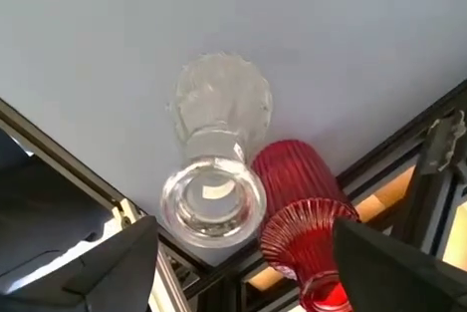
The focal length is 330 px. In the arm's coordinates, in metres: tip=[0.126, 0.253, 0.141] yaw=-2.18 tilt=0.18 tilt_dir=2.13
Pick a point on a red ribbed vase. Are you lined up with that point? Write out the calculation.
Red ribbed vase: pixel (305, 229)
Going straight down, the gripper lands at: (249, 203)
Error right in the image ≈ 0.032 m
Error up in the image ≈ -0.040 m
Image right, in the arm's axes = (cos(yaw), sin(yaw)) = (cos(-2.18), sin(-2.18)) = (-0.572, -0.820)
Image up, in the arm's axes = (-sin(yaw), cos(yaw)) = (0.820, -0.572)
Move = error right * image right + error up * image up = 0.032 * (-0.572, -0.820) + (-0.040) * (0.820, -0.572) = (-0.051, -0.003) m
Goal = tip + move = (0.126, 0.253) + (-0.051, -0.003) = (0.075, 0.250) m
Length of the move = sqrt((-0.051)^2 + (-0.003)^2) = 0.051 m
Lined up (within 0.02 m)? 0.051 >= 0.02, so no
